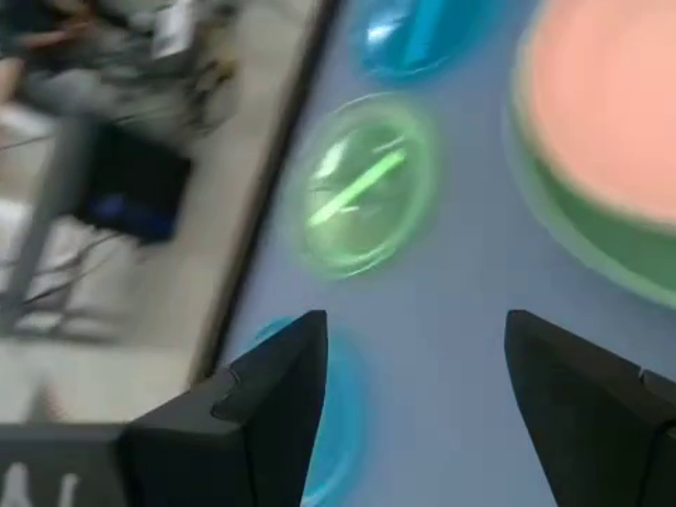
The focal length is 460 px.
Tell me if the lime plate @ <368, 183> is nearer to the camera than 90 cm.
Yes
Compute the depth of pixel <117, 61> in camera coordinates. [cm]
286.7
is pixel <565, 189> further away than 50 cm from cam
No
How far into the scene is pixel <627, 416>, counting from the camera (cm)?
5.9
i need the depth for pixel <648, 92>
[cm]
22.5
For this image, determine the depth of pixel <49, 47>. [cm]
263.0
